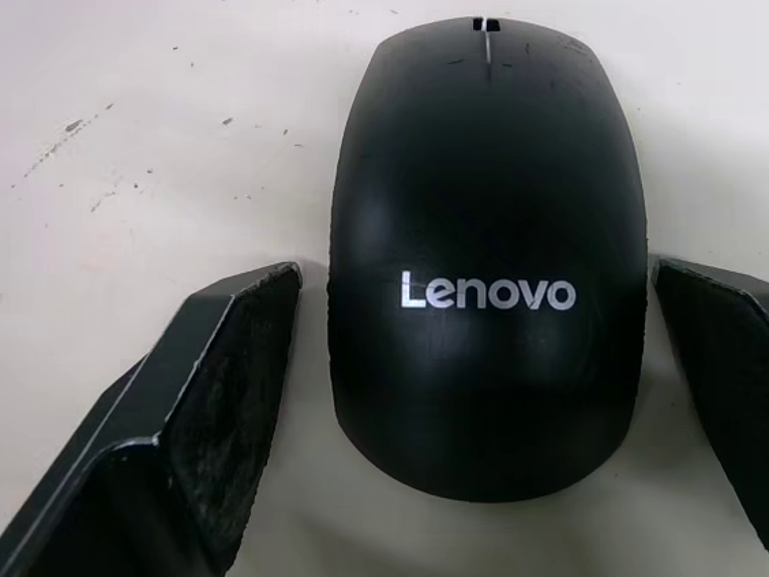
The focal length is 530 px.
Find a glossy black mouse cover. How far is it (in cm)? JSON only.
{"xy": [487, 273], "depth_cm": 7.9}
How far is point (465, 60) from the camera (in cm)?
10.6
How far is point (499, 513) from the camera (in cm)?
8.5
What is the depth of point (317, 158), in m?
0.123
